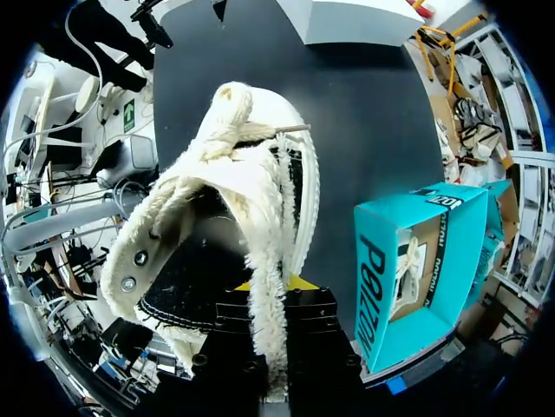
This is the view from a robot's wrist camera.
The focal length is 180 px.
Question: The spot at pixel (414, 175) — depth? Reply in plain English.
Answer: Estimated at 331 mm.

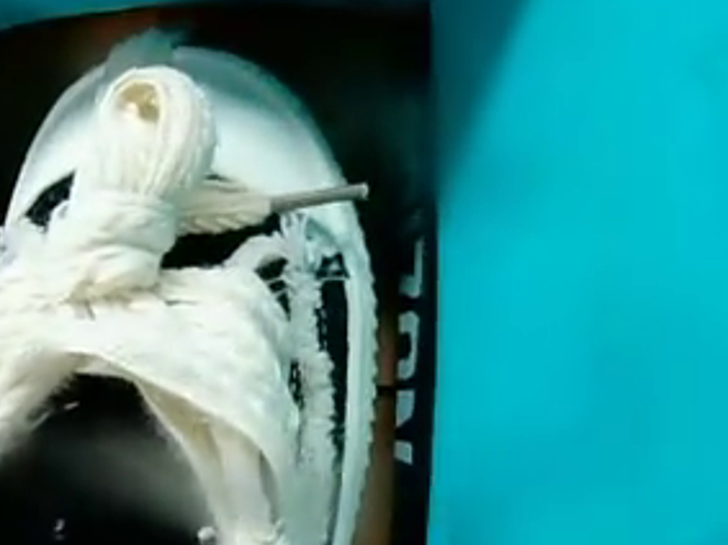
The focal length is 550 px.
Question: The spot at pixel (1, 73) — depth? Reply in plain English.
Answer: Estimated at 160 mm.

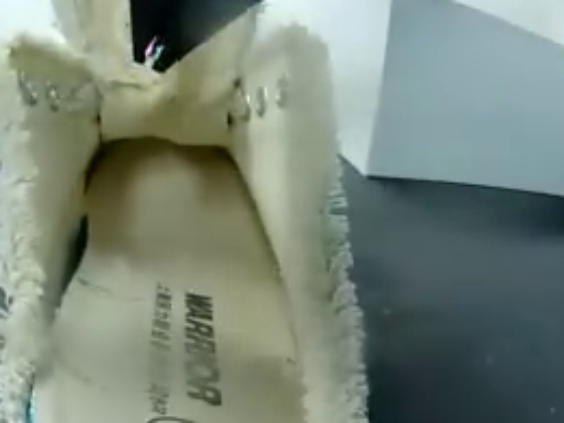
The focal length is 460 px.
Question: The spot at pixel (419, 144) — depth? Reply in plain English.
Answer: Estimated at 335 mm.

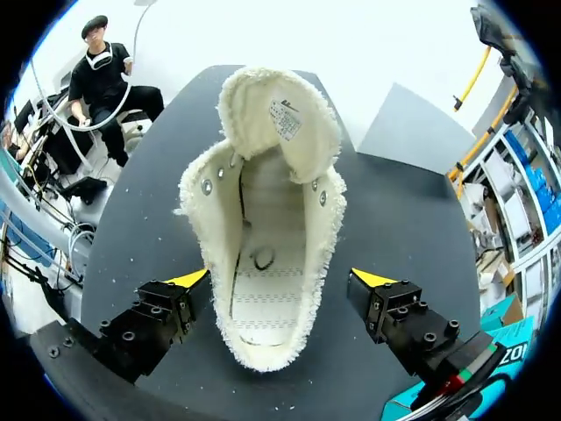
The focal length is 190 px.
Question: The spot at pixel (360, 183) — depth? Reply in plain English.
Answer: Estimated at 250 mm.

